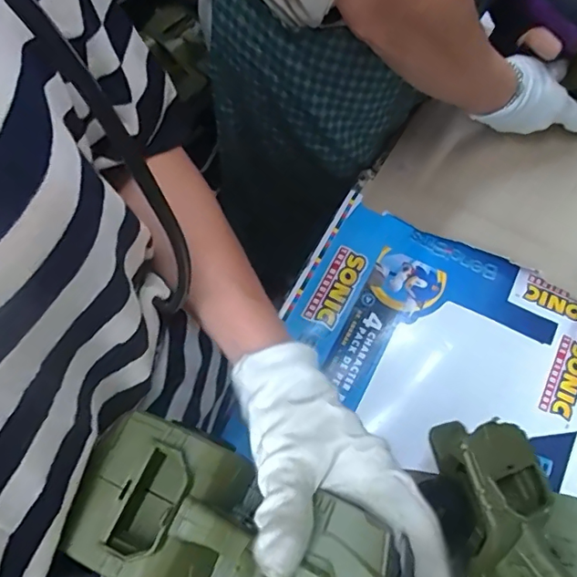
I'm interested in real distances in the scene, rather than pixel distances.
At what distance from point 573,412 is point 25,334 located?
45.9 cm

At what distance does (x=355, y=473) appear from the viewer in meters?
0.285

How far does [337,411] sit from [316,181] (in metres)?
0.381

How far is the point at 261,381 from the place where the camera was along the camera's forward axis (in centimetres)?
31.7

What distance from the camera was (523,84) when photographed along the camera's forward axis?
0.495 m

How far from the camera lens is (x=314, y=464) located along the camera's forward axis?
0.280m

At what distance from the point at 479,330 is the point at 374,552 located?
0.305 metres

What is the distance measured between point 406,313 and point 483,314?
3.18 inches

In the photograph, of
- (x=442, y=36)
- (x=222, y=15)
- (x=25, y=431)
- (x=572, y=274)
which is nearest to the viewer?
(x=25, y=431)

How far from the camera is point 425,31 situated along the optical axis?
1.085 feet

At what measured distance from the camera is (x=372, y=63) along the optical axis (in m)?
0.444

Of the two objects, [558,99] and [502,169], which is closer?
[558,99]

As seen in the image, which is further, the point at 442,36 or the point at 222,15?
the point at 222,15

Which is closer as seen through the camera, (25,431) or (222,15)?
(25,431)

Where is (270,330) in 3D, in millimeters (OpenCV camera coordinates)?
(-10, 26, 341)

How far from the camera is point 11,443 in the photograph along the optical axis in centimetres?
23.4

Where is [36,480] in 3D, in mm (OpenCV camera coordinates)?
(-111, 86, 255)

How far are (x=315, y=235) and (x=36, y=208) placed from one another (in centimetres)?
56.9

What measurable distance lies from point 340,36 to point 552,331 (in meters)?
0.346

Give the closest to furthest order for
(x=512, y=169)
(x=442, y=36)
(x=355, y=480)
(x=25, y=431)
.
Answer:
(x=25, y=431) < (x=355, y=480) < (x=442, y=36) < (x=512, y=169)

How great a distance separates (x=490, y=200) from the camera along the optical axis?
56.3 centimetres

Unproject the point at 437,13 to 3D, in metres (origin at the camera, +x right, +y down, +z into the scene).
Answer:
(0.094, -0.175, 0.312)

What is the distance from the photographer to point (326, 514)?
0.894 feet
